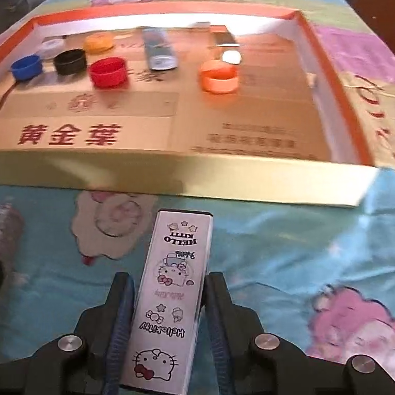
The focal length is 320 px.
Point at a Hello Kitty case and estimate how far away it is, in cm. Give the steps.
Location: (170, 300)
Edge pixels: (138, 294), (200, 307)
Apparent size = √((200 − 138)² + (307 − 294)²) = 63 px
Real size ≈ 2.4 cm
Depth = focal length × real size ÷ apparent size = 320 × 2.4 ÷ 63 = 12.2 cm
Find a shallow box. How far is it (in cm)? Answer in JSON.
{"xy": [95, 177], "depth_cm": 16.7}
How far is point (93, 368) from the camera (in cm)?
7.2
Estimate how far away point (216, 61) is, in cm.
22.3
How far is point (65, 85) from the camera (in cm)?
23.6
